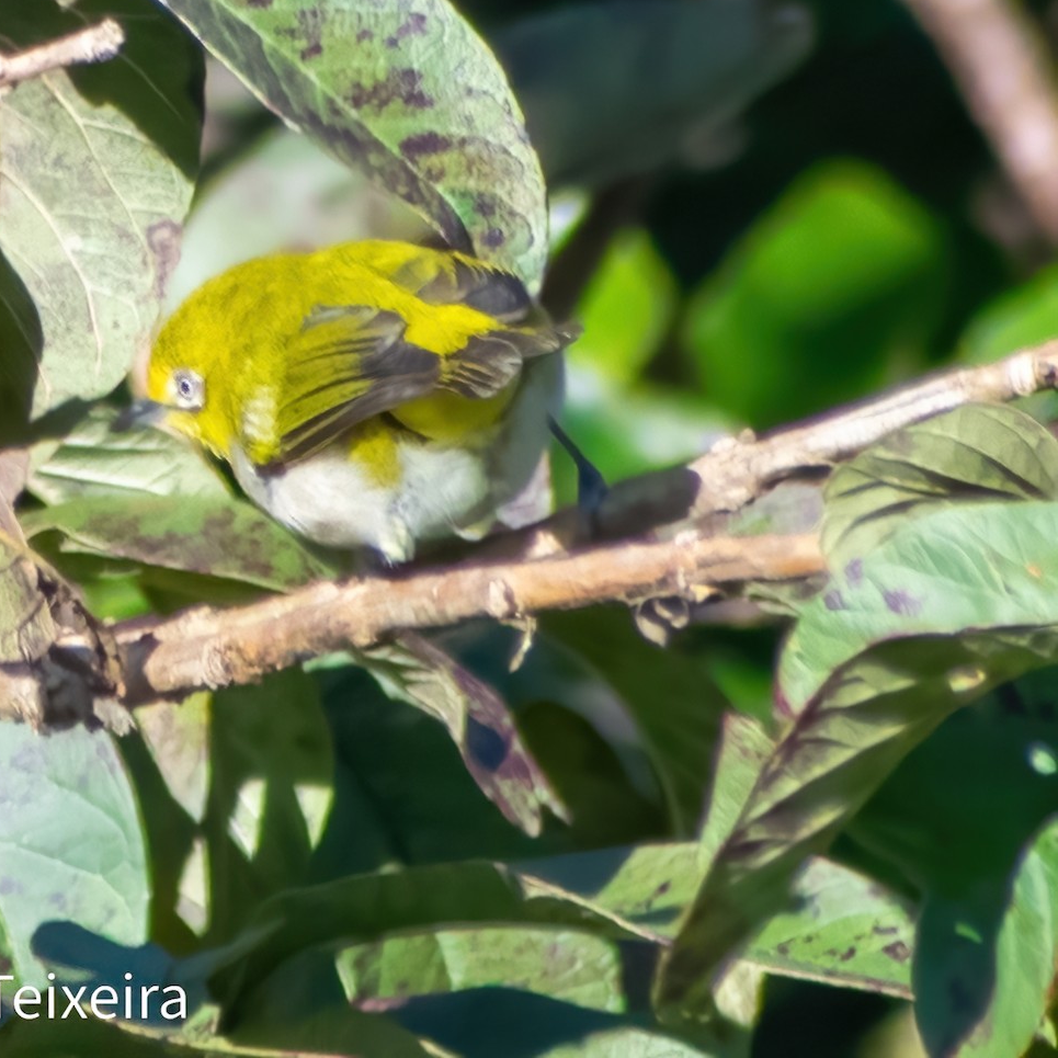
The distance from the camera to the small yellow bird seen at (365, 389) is 49.2 cm.
